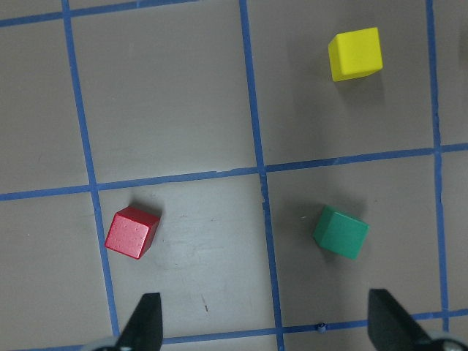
How far is the fingertip position from the red block? 12.1 inches
